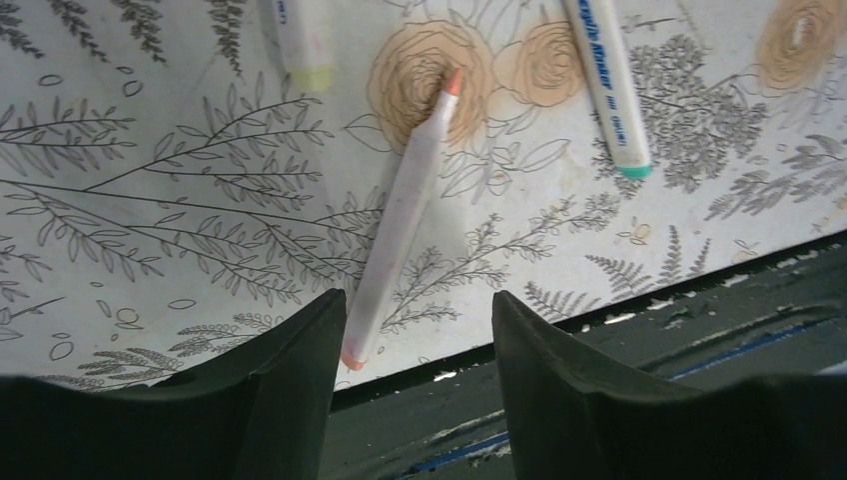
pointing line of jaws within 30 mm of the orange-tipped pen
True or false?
True
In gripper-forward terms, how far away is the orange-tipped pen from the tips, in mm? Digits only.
19
